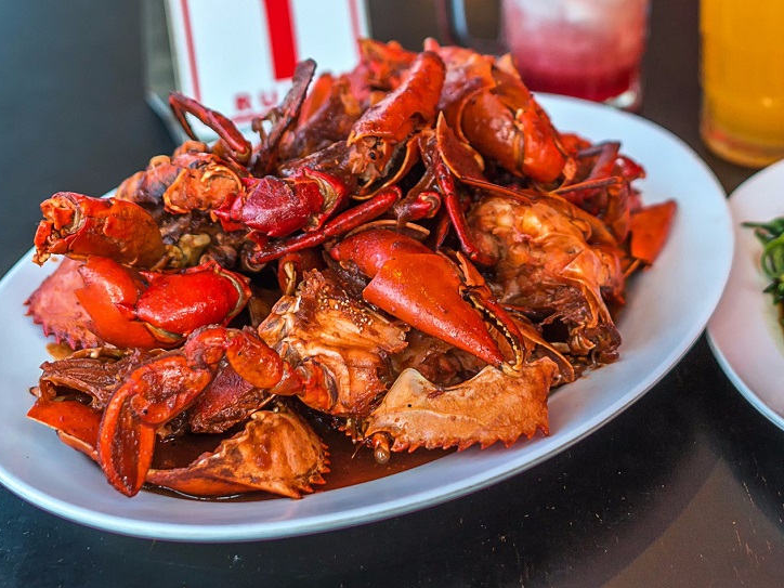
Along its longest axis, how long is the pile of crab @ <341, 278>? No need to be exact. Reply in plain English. The maximum extent of the pile of crab @ <341, 278> is roughly 9 inches.
